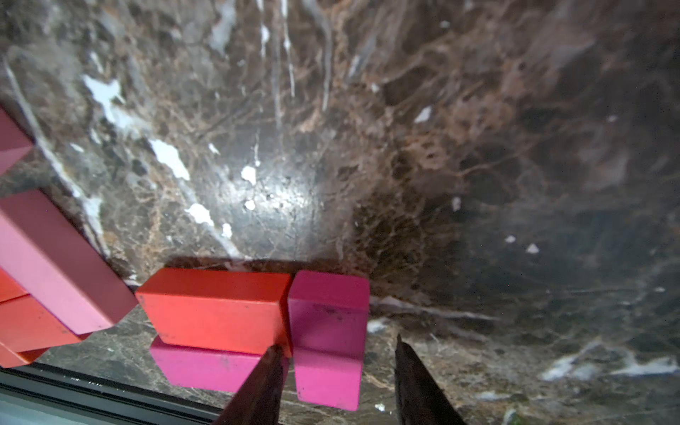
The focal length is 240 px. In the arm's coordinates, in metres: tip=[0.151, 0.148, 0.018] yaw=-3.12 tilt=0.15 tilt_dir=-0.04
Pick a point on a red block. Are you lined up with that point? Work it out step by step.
Red block: at (217, 309)
Going straight down, the gripper lands at: (338, 354)
Offset right in the image ≈ -0.045 m
Offset up in the image ≈ 0.019 m
Image right, in the arm's axes = (cos(yaw), sin(yaw)) = (cos(-3.12), sin(-3.12)) = (-1.000, -0.022)
Image up, in the arm's axes = (-sin(yaw), cos(yaw)) = (0.022, -1.000)
Move = offset right · image right + offset up · image up = -0.045 · (-1.000, -0.022) + 0.019 · (0.022, -1.000) = (0.045, -0.018) m
New position = tip + move = (0.151, 0.148) + (0.045, -0.018) = (0.196, 0.130) m
Length of the move = √(0.045² + (-0.018)²) = 0.048 m
Lined up (within 0.02 m)? 0.048 ≥ 0.02, so no
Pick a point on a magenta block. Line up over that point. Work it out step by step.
Magenta block: at (327, 323)
Going straight down, the gripper lands at: (338, 354)
Offset right in the image ≈ -0.004 m
Offset up in the image ≈ 0.019 m
Image right, in the arm's axes = (cos(yaw), sin(yaw)) = (cos(-3.12), sin(-3.12)) = (-1.000, -0.022)
Image up, in the arm's axes = (-sin(yaw), cos(yaw)) = (0.022, -1.000)
Move = offset right · image right + offset up · image up = -0.004 · (-1.000, -0.022) + 0.019 · (0.022, -1.000) = (0.004, -0.019) m
New position = tip + move = (0.151, 0.148) + (0.004, -0.019) = (0.155, 0.129) m
Length of the move = √(0.004² + (-0.019)²) = 0.019 m
Lined up before the move (within 0.02 m)? 0.019 < 0.02, so yes
